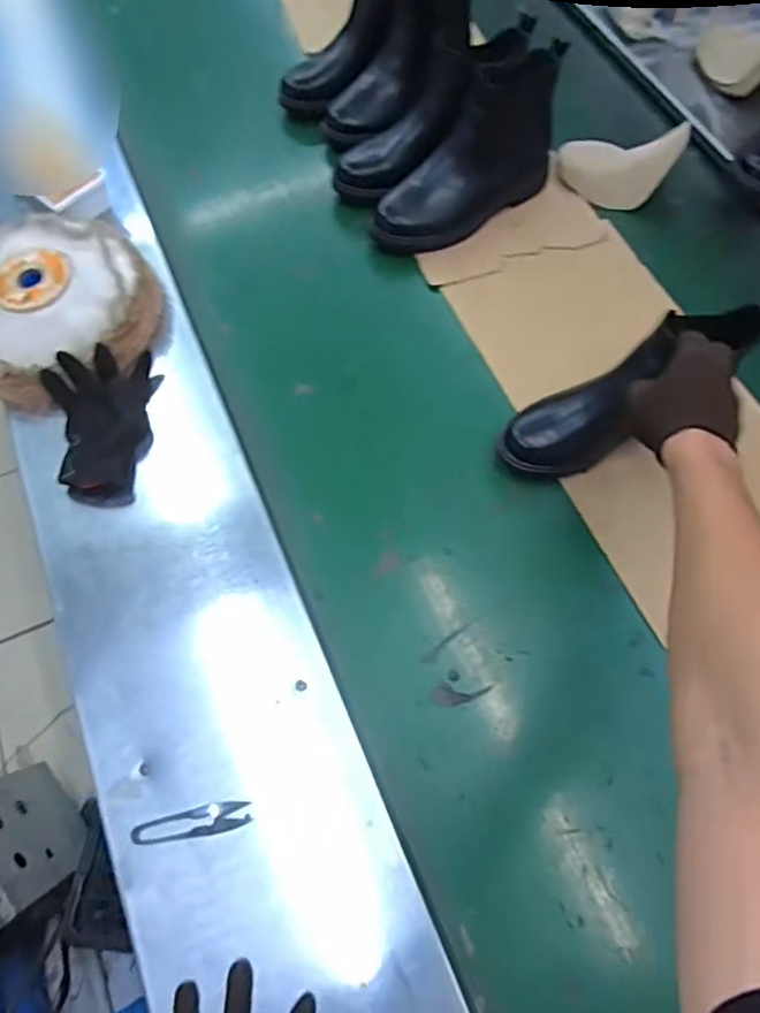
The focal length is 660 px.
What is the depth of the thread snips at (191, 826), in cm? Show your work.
Endpoints: (130, 832), (252, 814)
Physical span ≈ 10.8 cm
Apparent span = √((252 − 130)² + (832 − 814)²) = 123 px
Depth = focal length × physical span / apparent span = 660 × 10.8 / 123 = 58.0 cm
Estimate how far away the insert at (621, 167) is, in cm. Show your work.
Endpoints: (553, 163), (689, 140)
Physical span ≈ 17.9 cm
Apparent span = √((689 − 553)² + (163 − 140)²) = 138 px
Depth = focal length × physical span / apparent span = 660 × 17.9 / 138 = 85.6 cm
